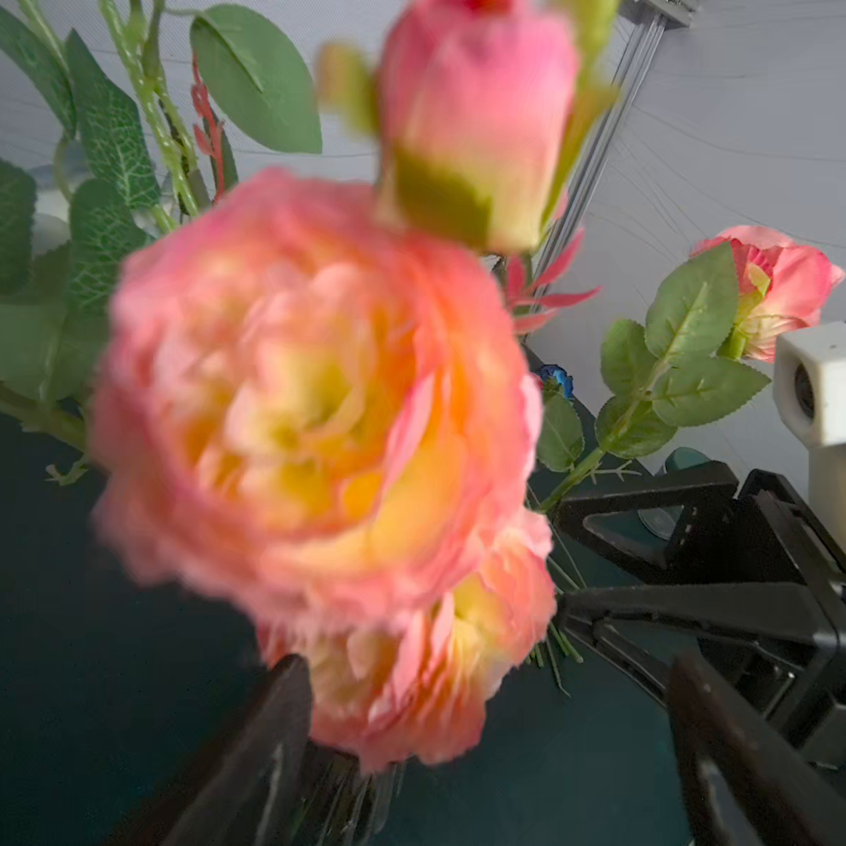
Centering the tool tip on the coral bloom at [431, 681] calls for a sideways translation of 0.5 inches left.
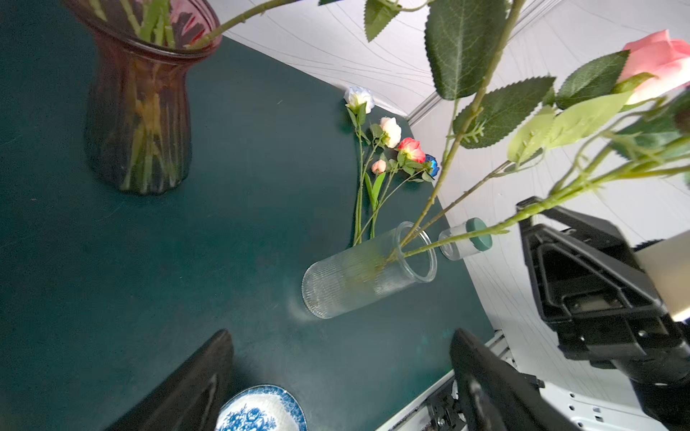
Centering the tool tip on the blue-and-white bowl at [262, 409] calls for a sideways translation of 3.5 inches left.
